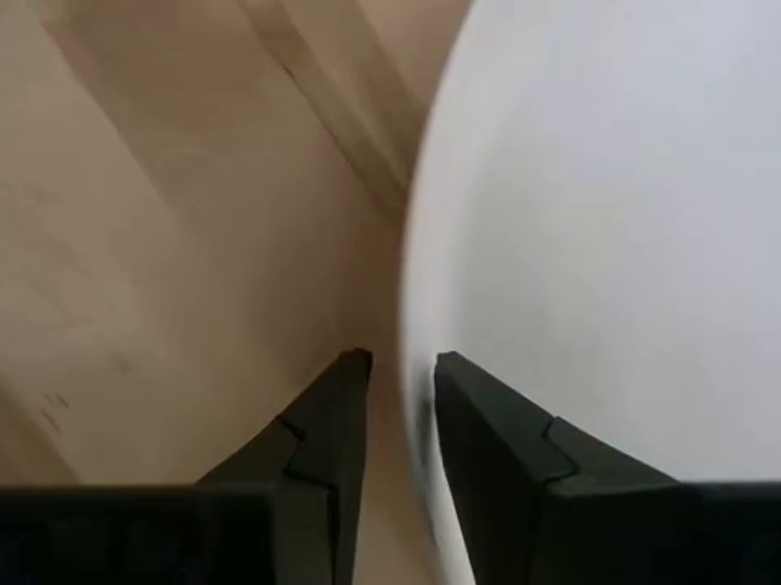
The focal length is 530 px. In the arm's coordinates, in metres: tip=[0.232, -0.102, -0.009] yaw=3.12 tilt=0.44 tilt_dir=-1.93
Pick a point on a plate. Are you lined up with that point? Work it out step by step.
Plate: pixel (659, 277)
Going straight down, the gripper lands at: (410, 381)
Gap right in the picture ~ 0.062 m
Gap up in the picture ~ 0.023 m
Picture right, in the arm's axes = (cos(yaw), sin(yaw)) = (cos(3.12), sin(3.12)) = (-1.000, 0.022)
Picture up, in the arm's axes = (-sin(yaw), cos(yaw)) = (-0.022, -1.000)
Move = gap right * picture right + gap up * picture up = 0.062 * (-1.000, 0.022) + 0.023 * (-0.022, -1.000) = (-0.063, -0.022) m
Goal = tip + move = (0.232, -0.102) + (-0.063, -0.022) = (0.169, -0.124) m
Length of the move = sqrt((-0.063)**2 + (-0.022)**2) = 0.067 m
Lined up (within 0.02 m)? 0.067 >= 0.02, so no
